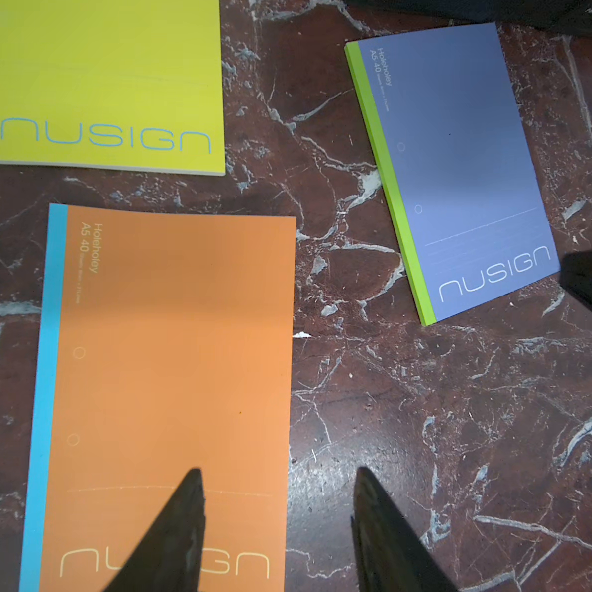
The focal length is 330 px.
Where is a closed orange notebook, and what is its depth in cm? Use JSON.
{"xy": [163, 357], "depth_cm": 20.4}
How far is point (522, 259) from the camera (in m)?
0.28
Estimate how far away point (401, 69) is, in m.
0.27
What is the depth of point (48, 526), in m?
0.19
